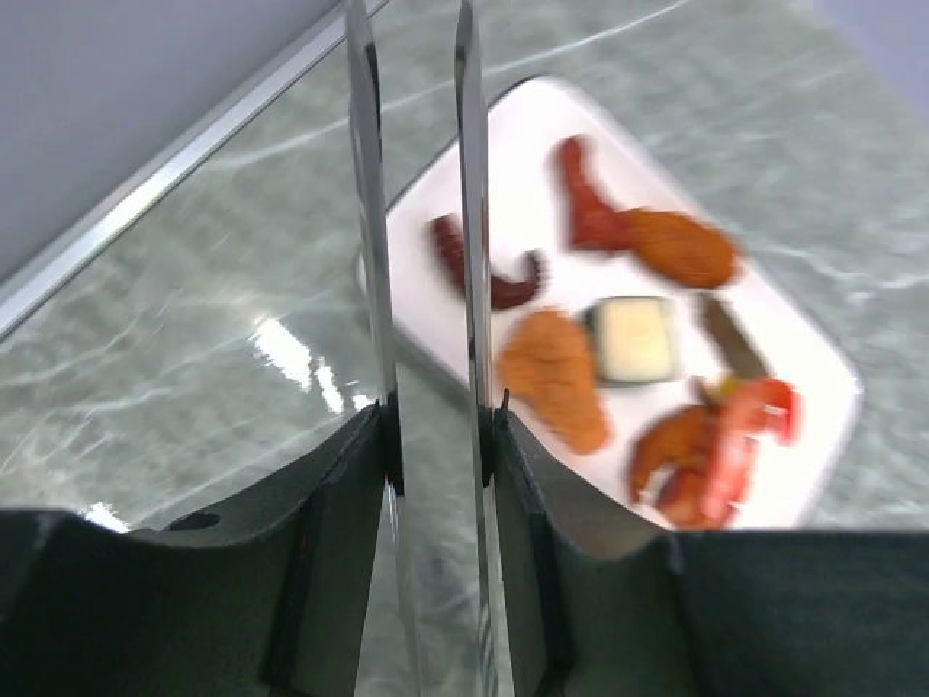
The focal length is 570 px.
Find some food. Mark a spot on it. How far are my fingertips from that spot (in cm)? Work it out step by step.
Where the fingertips would meet: at (439, 419), depth ≈ 14.9 cm
Food: at (546, 359), depth ≈ 24.4 cm
Ahead = object depth - fingertip depth = 24.4 - 14.9 = 9.5 cm
Right of the fingertips ≈ 4.2 cm
Down from the fingertips ≈ -1.5 cm
Straight-line distance = √(ahead² + right² + down²) = √(9.5² + 4.2² + (-1.5)²) = 10.5 cm
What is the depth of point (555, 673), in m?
0.065
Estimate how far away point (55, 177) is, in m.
0.226
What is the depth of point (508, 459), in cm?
10.6
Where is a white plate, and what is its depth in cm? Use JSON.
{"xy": [543, 109], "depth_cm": 28.0}
